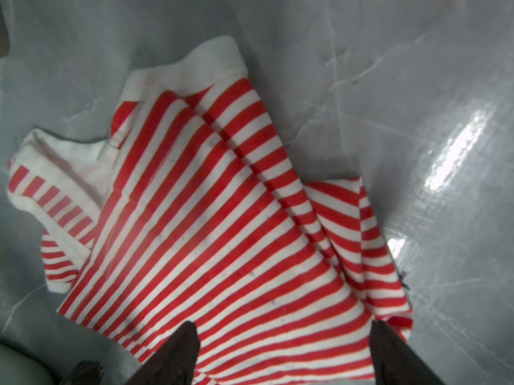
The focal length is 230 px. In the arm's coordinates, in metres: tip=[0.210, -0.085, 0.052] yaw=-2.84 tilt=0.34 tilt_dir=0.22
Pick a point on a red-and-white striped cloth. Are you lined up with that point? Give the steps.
Red-and-white striped cloth: at (189, 230)
Spot straight below the gripper: (294, 287)
Error right in the image ≈ -0.056 m
Error up in the image ≈ 0.022 m
Image right, in the arm's axes = (cos(yaw), sin(yaw)) = (cos(-2.84), sin(-2.84)) = (-0.955, -0.297)
Image up, in the arm's axes = (-sin(yaw), cos(yaw)) = (0.297, -0.955)
Move = error right × image right + error up × image up = -0.056 × (-0.955, -0.297) + 0.022 × (0.297, -0.955) = (0.060, -0.004) m
Goal = tip + move = (0.210, -0.085) + (0.060, -0.004) = (0.270, -0.089) m
Length of the move = √(0.060² + (-0.004)²) = 0.060 m
Lined up (within 0.02 m)? 0.060 ≥ 0.02, so no
